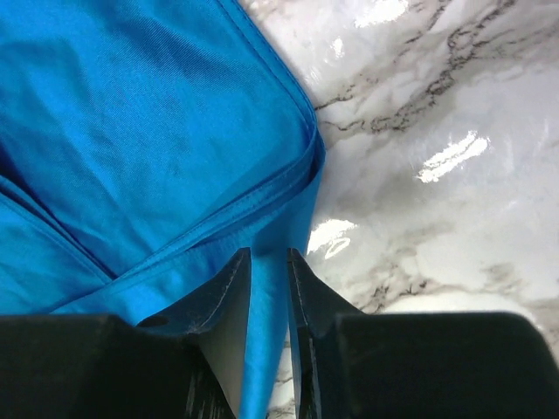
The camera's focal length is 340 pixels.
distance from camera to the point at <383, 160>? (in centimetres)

About 15.2 cm.

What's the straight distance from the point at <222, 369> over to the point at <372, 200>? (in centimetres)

About 10.4 cm.

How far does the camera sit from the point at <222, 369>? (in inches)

About 3.5 in.

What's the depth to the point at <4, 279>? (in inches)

About 9.4 in.

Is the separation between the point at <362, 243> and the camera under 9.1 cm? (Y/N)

N.

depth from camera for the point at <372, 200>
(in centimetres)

About 16.1 cm.

